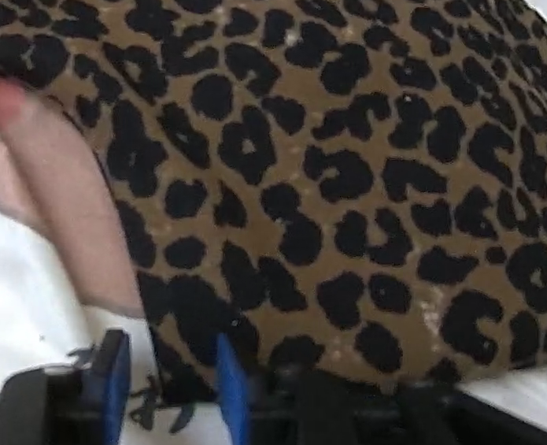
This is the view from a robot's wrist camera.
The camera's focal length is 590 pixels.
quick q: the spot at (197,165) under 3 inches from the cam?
No.
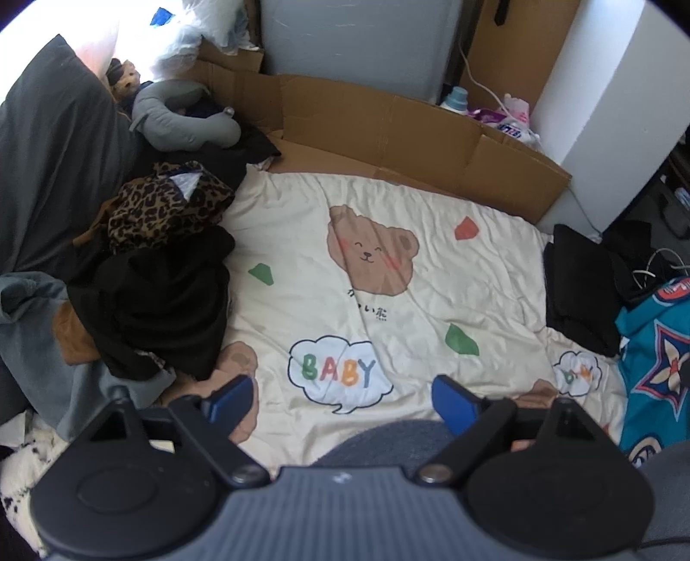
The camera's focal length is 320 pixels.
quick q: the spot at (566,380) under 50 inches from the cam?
Yes.
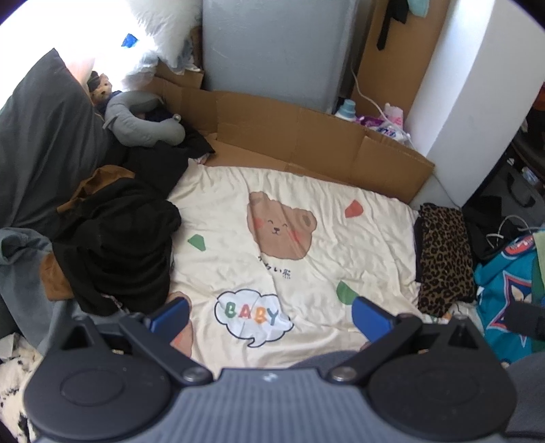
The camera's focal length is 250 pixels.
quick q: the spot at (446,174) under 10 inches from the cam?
No.
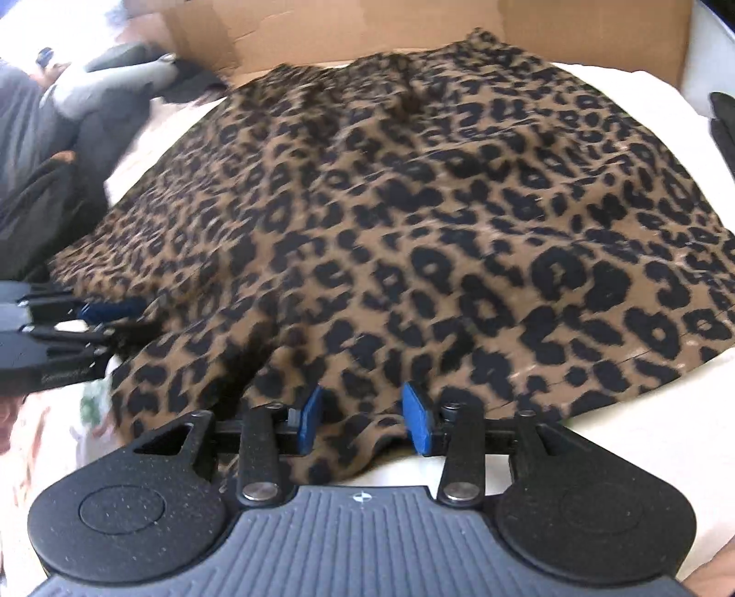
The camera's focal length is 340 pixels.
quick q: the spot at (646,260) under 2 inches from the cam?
No.
